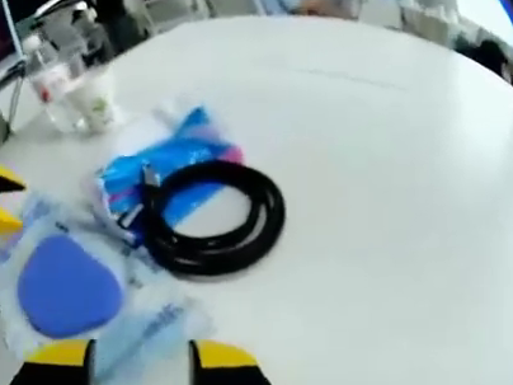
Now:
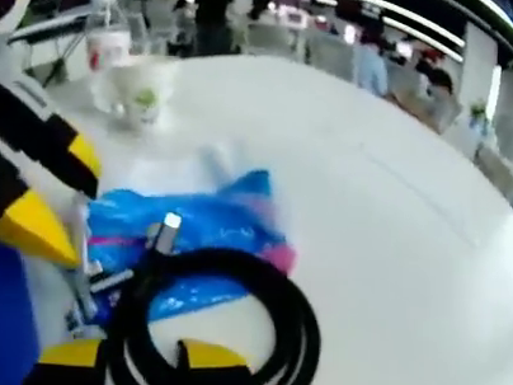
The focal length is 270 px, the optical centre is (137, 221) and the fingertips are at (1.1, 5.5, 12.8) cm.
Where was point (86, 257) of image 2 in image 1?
[109, 211]
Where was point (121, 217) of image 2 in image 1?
[122, 175]
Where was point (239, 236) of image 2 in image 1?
[200, 155]
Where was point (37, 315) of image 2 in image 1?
[102, 261]
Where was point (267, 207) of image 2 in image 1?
[210, 130]
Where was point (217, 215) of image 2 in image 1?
[180, 148]
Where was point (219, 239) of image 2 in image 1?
[189, 160]
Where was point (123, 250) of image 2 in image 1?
[136, 195]
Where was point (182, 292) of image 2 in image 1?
[180, 202]
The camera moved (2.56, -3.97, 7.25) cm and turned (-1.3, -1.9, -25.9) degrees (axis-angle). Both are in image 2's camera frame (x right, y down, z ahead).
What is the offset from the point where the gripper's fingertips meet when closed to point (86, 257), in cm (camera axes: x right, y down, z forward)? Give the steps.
In image 1: (109, 211)
Lens distortion: small
Without the rotation = (109, 211) rotated by (1.3, 1.9, 25.9) degrees = (126, 196)
Parallax in y = 196 - 257 = -61 px
Pixels from centre = 196 - 221 = -25 px
Depth = (focal length · move down - pixels from centre · move ahead) / parallax = (270 · (-3.97) - (-25) · 7.25) / (-61) = (-1071.9 - (-181.25)) / (-61) = -890.65 / (-61) = 14.6 cm
Right of the camera = (x - centre x) · depth / focal length = (86 - 137) · 14.6 / 270 = -2.8 cm
Down from the camera = (y - centre y) · depth / focal length = (257 - 221) · 14.6 / 270 = 1.9 cm
From the fingertips = (right, down, depth) - fingertips = (-2.8, 1.9, 14.6) - (1.1, 5.5, 12.8) = (-3.9, -3.6, 1.8) cm
Between the fingers? no
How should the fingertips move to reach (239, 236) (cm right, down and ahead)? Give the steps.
In image 1: (200, 155)
Lens distortion: small
Without the rotation = (200, 155) rotated by (1.3, 1.9, 25.9) degrees = (234, 185)
Parallax in y = 185 - 236 = -51 px
Pixels from centre = 185 - 221 = -36 px
Depth = (focal length · move down - pixels from centre · move ahead) / parallax = (270 · (-3.97) - (-36) · 7.25) / (-51) = (-1071.9 - (-261)) / (-51) = -810.9 / (-51) = 15.9 cm
Right of the camera ≈ 6.3 cm
Down from the camera ≈ 1.0 cm
From the fingertips = (right, down, depth) - fingertips = (6.3, 1.0, 15.9) - (1.1, 5.5, 12.8) = (5.2, -4.5, 3.1) cm
Between the fingers? no
